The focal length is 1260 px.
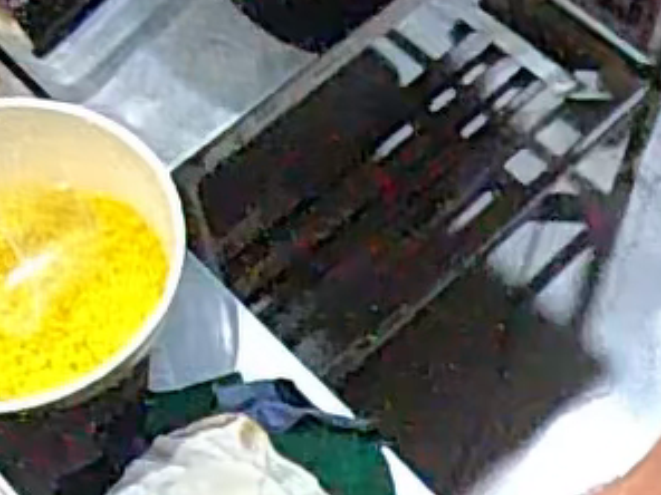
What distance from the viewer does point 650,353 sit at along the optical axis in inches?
61.53

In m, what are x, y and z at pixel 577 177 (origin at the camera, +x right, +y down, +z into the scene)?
(0.306, -0.087, 1.569)

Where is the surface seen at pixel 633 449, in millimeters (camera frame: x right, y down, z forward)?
(367, 245, 1537)

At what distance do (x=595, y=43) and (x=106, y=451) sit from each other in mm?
1020

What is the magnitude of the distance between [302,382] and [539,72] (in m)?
0.920

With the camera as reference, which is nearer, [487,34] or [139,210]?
[139,210]

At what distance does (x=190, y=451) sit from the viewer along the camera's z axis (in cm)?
63.2

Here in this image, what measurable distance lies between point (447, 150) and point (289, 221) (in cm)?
20.9

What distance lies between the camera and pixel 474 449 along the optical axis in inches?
58.33

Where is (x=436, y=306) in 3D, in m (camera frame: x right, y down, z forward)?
(0.127, 0.071, 1.512)

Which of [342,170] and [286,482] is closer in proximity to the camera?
[286,482]

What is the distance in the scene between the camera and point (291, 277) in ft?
4.842

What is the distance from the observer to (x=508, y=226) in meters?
1.541

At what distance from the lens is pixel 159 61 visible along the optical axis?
0.751 m

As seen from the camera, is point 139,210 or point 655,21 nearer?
point 139,210

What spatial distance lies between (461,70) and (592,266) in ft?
0.993

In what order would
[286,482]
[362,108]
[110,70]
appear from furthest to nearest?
[362,108], [110,70], [286,482]

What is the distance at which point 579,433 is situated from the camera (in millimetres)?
1517

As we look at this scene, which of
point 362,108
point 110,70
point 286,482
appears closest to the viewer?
point 286,482

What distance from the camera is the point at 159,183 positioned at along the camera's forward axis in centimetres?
63.8

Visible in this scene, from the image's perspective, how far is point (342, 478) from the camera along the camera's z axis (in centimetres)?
61.9

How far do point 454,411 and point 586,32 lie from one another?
0.475 meters

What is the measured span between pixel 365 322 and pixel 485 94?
0.305 meters
